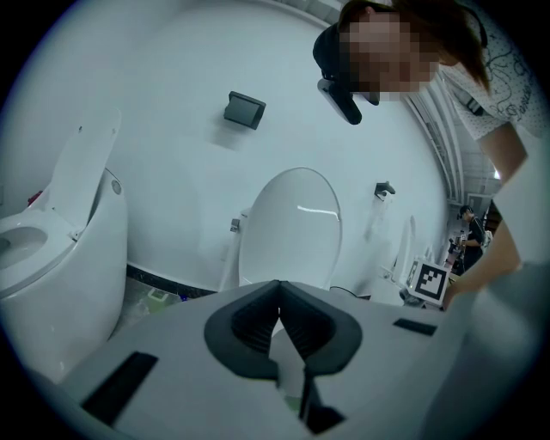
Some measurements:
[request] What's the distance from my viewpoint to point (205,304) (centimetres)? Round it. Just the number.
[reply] 6
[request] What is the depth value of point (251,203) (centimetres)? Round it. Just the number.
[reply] 63
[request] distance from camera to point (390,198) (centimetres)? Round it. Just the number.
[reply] 81
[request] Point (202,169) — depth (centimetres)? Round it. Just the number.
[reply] 54
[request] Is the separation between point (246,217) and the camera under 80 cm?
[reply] yes
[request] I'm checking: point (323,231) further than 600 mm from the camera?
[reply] no
